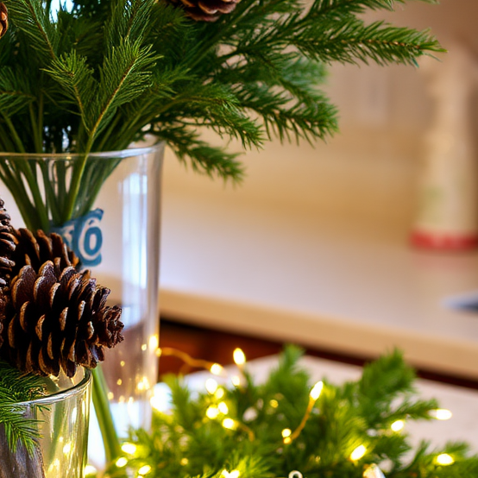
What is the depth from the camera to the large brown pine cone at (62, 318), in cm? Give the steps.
Opposite edges: (6, 326), (123, 326)
True span parallel to the image plane ≈ 5.9 cm
Span in the image = 123 − 6 = 117 px
Focal length ≈ 1340 px
Distance from the camera = focal length × true span / span in the image = 1340 × 5.9 / 117 = 67.6 cm
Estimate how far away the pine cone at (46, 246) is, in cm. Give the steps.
Opposite edges: (14, 261), (78, 258)
True span parallel to the image plane ≈ 3.4 cm
Span in the image = √((78 − 14)² + (261 − 258)²) = 64 px
Distance from the camera = focal length × true span / span in the image = 1340 × 3.4 / 64 = 71.2 cm
